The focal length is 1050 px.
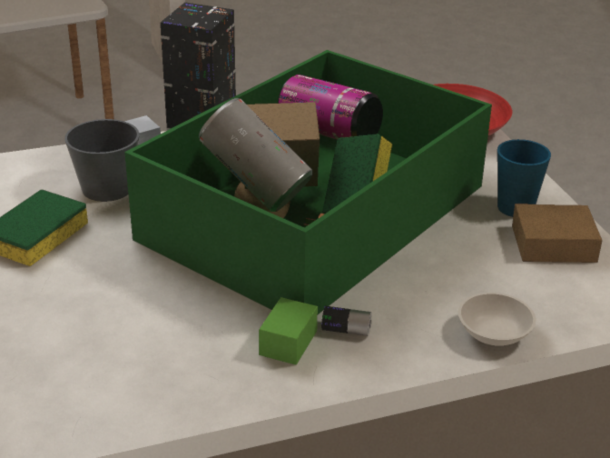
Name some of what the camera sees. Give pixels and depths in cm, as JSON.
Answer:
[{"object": "box", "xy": [556, 233], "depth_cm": 122.5}, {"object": "cup", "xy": [520, 176], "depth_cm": 127.5}, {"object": "bowl", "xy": [496, 318], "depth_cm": 113.5}]

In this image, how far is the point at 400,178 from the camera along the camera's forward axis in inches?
46.70

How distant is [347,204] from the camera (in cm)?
110.9

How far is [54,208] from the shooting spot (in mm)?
1262

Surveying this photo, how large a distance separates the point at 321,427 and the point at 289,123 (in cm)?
64.2

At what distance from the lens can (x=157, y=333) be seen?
43.81 inches

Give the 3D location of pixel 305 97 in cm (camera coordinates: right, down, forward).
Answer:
(0.1, -16.2, 129.8)

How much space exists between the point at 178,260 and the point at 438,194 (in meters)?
0.326

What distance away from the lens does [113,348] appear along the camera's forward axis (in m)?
1.091

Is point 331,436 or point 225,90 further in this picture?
point 225,90

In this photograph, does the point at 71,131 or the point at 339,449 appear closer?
the point at 339,449

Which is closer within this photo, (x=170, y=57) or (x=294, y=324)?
(x=294, y=324)

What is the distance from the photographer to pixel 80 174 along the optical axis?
1313 mm

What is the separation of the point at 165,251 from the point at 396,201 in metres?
0.274

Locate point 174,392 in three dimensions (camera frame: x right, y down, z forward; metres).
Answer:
(-0.128, 0.160, 1.036)

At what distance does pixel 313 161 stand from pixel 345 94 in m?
0.094

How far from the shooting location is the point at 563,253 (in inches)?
48.34

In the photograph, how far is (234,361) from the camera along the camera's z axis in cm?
107.6
